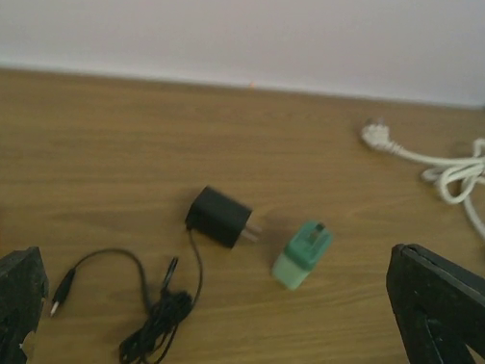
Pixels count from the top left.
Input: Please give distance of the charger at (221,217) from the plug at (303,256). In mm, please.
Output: 73 mm
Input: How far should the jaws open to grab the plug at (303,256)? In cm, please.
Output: 2.7 cm
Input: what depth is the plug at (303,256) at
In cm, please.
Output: 29.3 cm
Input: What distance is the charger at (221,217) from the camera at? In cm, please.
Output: 31.9 cm
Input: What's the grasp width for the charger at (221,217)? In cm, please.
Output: 3.9 cm
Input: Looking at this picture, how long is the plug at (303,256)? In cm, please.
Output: 6.2 cm
